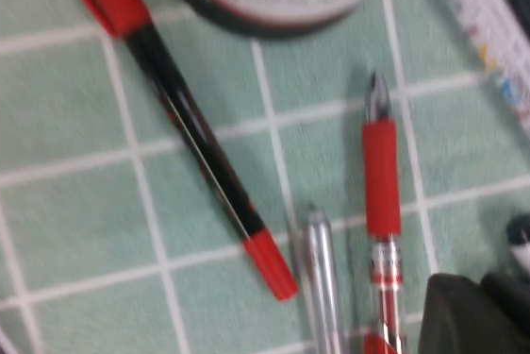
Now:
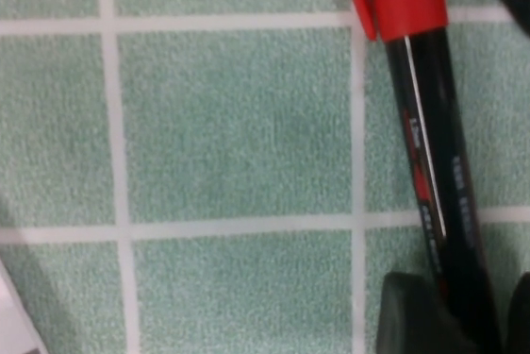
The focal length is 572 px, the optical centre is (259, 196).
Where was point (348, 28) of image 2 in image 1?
[98, 34]
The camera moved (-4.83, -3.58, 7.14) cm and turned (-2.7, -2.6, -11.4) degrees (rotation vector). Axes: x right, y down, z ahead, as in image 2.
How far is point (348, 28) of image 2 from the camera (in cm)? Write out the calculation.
Same point in image 1: (98, 34)
Lens distortion: small
Without the rotation = (98, 34) rotated by (2.7, 2.6, 11.4) degrees = (161, -20)
Parallax in x = 161 − 348 = -187 px
Pixels from centre = 161 − 259 = -98 px
Depth = (focal length × move right − pixels from centre × move ahead) ÷ parallax = (572 × (-4.83) − (-98) × 7.14) ÷ (-187) = (-2762.76 − (-699.72)) ÷ (-187) = -2063.04 ÷ (-187) = 11.0 cm
